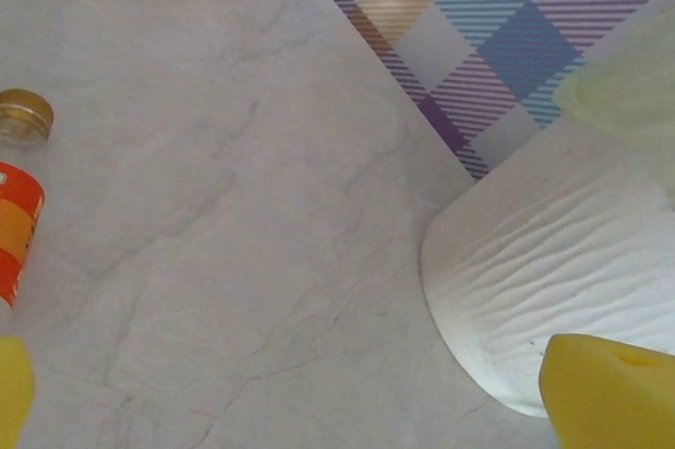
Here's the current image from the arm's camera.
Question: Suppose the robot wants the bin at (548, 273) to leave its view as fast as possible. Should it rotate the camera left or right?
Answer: left

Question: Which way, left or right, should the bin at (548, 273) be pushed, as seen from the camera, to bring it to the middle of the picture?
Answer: left

